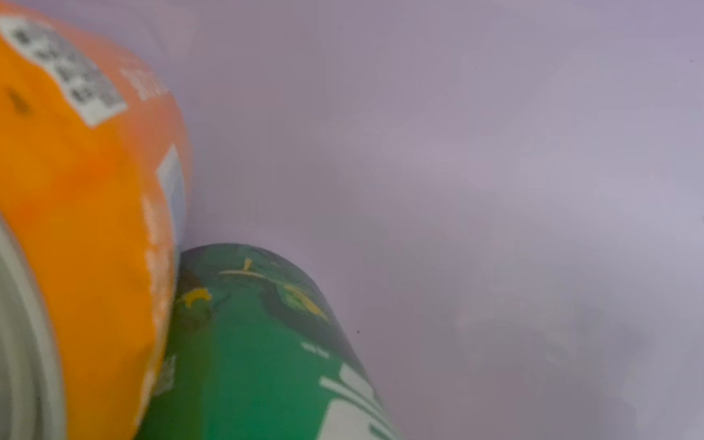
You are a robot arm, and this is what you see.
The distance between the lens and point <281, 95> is 5.6 in.
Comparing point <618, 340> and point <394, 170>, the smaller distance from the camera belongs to point <394, 170>.
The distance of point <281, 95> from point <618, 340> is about 4.8 in.
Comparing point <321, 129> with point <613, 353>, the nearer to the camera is point <321, 129>.
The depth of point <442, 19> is 5.8 in.
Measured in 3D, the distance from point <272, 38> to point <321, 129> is 1.0 in.
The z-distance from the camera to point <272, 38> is 5.4 in.
